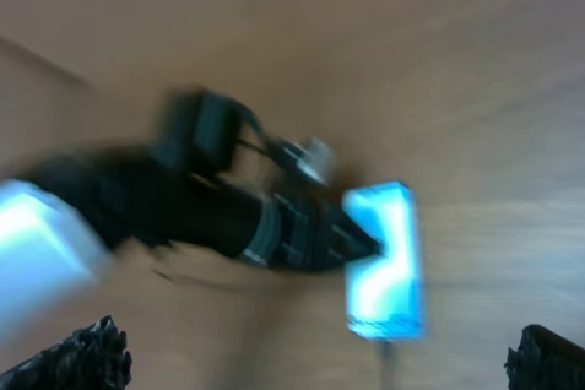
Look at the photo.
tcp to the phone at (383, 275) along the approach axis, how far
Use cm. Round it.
27 centimeters
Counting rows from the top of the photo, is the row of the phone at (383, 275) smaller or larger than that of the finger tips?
smaller
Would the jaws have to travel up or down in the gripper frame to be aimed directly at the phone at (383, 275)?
down
